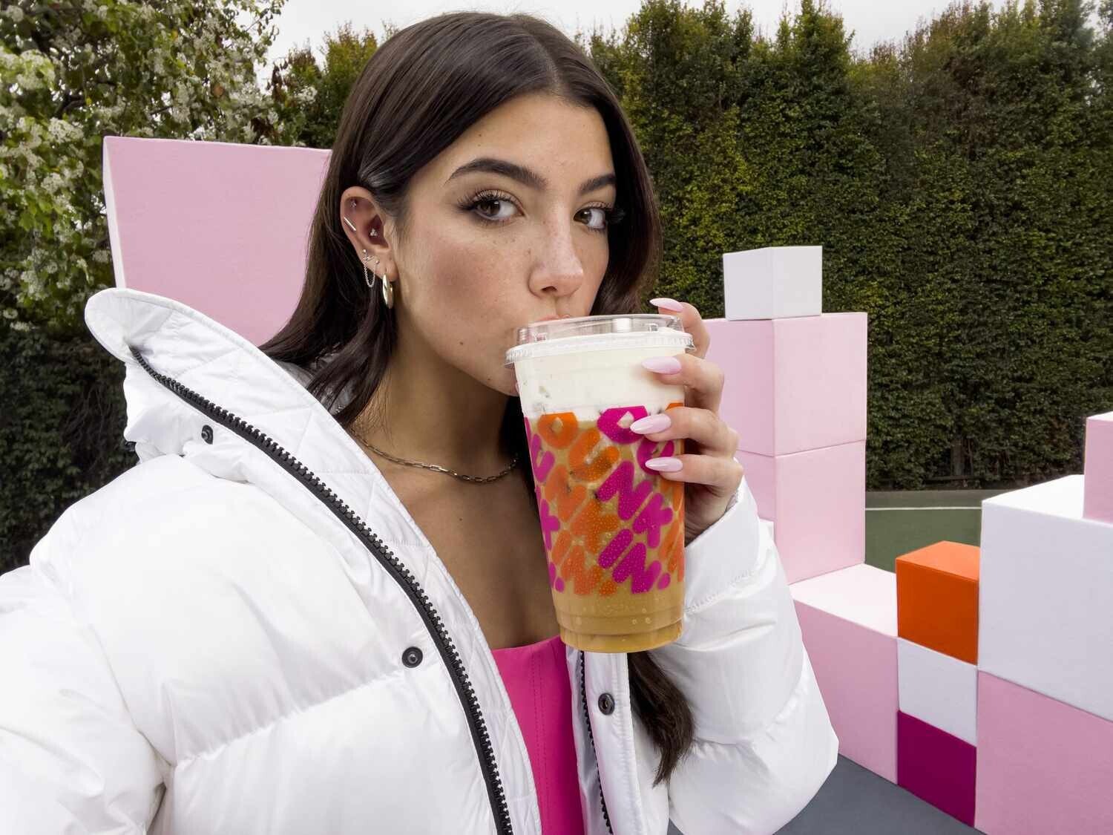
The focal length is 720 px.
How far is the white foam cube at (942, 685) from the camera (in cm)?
238.5
